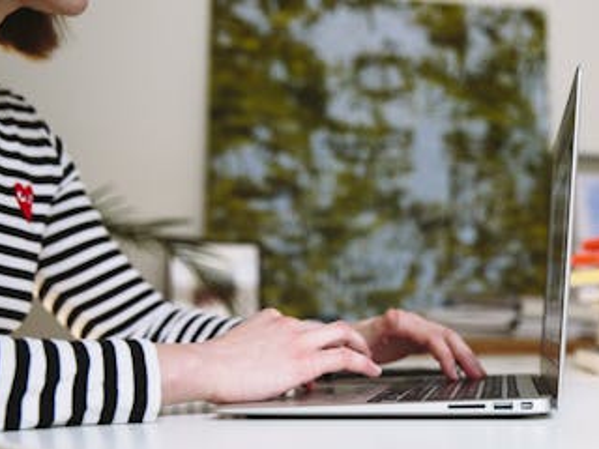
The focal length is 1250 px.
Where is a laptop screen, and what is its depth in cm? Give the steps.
Pixel: (558, 240)
Opposite edges: (555, 393), (577, 68)
Apparent span = √((577 - 555)² + (393 - 68)²) = 326 px
Actual span ≈ 22.5 cm
Depth = focal length · actual span / apparent span = 1250 · 22.5 / 326 = 86.3 cm
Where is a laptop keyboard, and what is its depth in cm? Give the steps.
Pixel: (452, 390)
Opposite edges: (371, 397), (517, 388)
Apparent span = √((517 - 371)² + (397 - 388)²) = 146 px
Actual span ≈ 9.8 cm
Depth = focal length · actual span / apparent span = 1250 · 9.8 / 146 = 83.9 cm
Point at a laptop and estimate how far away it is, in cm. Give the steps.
Pixel: (465, 390)
Opposite edges: (229, 416), (577, 158)
Apparent span = √((577 - 229)² + (416 - 158)²) = 433 px
Actual span ≈ 28.0 cm
Depth = focal length · actual span / apparent span = 1250 · 28.0 / 433 = 80.8 cm
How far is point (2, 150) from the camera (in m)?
1.04
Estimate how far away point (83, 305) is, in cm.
111.6
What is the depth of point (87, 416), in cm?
73.0
